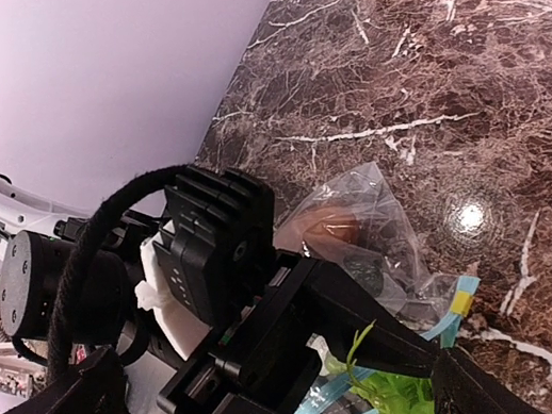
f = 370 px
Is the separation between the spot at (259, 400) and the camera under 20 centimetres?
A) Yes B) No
A)

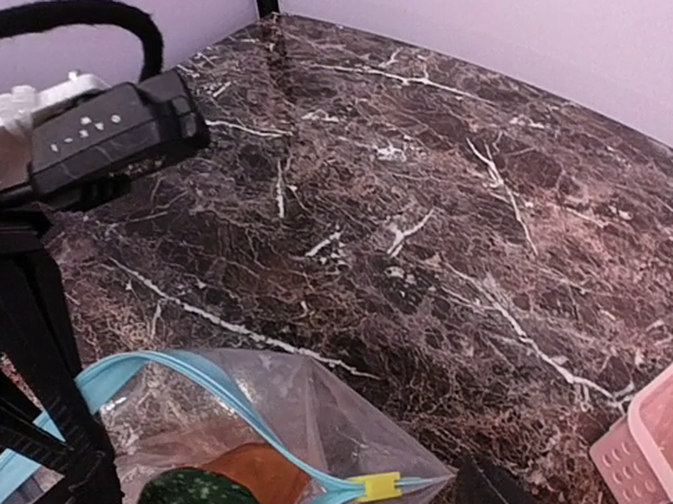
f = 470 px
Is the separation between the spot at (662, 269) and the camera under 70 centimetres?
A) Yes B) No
A)

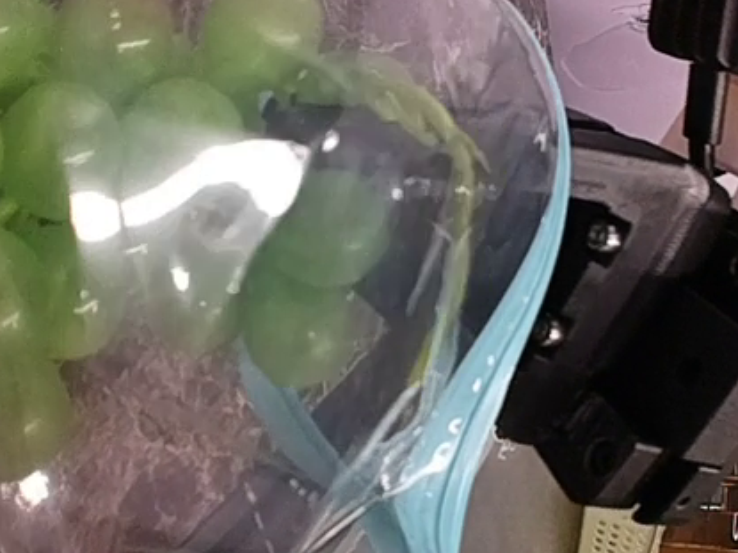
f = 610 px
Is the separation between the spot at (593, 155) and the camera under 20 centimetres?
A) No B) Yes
B)

